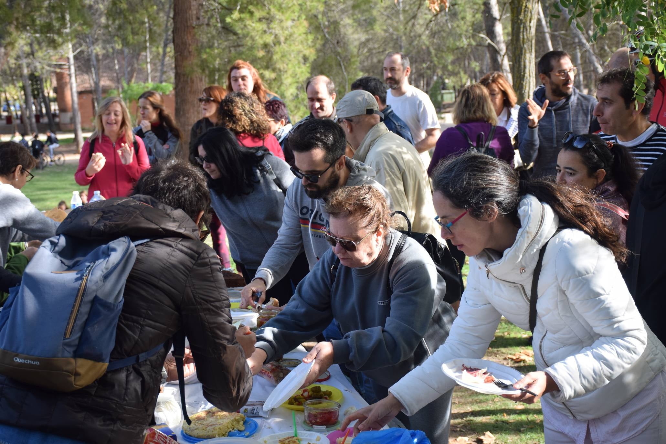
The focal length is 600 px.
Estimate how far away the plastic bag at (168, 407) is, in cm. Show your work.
Endpoints: (170, 386), (170, 427)
Real span ≈ 16.1 cm
Apparent span = 427 - 386 = 41 px
Distance = focal length * real span / apparent span = 600 * 16.1 / 41 = 235.6 cm
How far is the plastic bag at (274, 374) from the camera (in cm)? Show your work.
Endpoints: (263, 365), (283, 378)
Real span ≈ 10.9 cm
Apparent span = sqrt((283 - 263)^2 + (378 - 365)^2) = 24 px
Distance = focal length * real span / apparent span = 600 * 10.9 / 24 = 272.5 cm
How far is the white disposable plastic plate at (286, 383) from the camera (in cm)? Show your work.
Endpoints: (314, 360), (264, 410)
Real span ≈ 24.7 cm
Apparent span = sqrt((314 - 264)^2 + (410 - 360)^2) = 71 px
Distance = focal length * real span / apparent span = 600 * 24.7 / 71 = 208.7 cm
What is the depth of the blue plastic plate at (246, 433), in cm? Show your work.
Endpoints: (182, 439), (258, 424)
Real span ≈ 28.2 cm
Apparent span = sqrt((258 - 182)^2 + (439 - 424)^2) = 77 px
Distance = focal length * real span / apparent span = 600 * 28.2 / 77 = 219.7 cm
